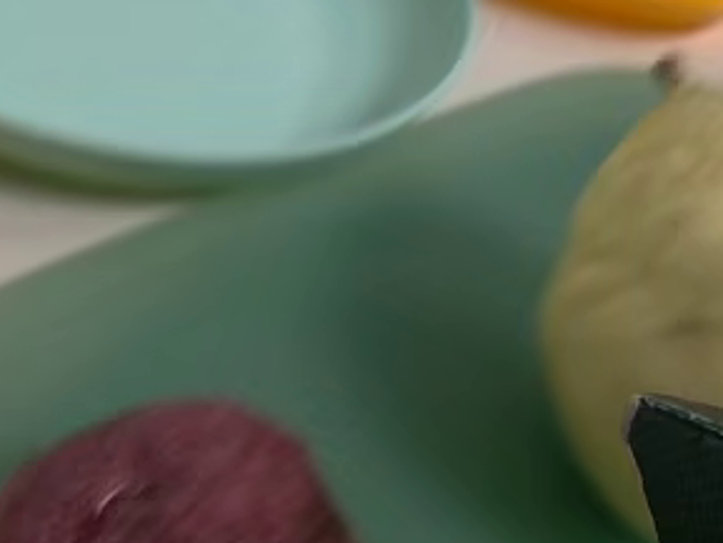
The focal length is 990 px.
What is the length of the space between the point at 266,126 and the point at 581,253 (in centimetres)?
9.9

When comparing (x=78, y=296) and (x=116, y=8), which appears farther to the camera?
(x=116, y=8)

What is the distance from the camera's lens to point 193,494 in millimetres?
120

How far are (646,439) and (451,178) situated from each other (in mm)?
166

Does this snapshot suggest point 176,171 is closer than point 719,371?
No

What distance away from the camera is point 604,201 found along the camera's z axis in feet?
0.610

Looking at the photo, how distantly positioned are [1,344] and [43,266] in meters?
0.023

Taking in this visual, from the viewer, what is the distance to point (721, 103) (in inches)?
7.58

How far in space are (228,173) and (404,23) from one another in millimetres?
96

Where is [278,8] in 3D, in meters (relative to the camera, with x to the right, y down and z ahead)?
(-0.025, -0.076, 0.292)

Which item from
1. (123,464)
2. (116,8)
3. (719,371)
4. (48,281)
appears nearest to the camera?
(123,464)

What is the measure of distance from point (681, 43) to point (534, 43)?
0.065 m

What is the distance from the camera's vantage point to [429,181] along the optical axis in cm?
26.1

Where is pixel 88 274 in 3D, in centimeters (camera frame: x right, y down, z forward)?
(-5.6, 0.0, 20.0)

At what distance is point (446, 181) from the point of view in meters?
0.264

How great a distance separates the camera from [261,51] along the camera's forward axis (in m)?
0.275

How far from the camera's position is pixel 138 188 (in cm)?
21.6

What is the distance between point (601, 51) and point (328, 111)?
12.1cm

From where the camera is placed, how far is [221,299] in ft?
0.684

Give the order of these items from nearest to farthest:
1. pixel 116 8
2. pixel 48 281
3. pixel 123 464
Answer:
pixel 123 464 → pixel 48 281 → pixel 116 8

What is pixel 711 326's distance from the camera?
163mm

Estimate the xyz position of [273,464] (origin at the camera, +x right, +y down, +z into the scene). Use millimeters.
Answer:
(-12, 25, 129)

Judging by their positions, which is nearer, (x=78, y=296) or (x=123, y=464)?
(x=123, y=464)
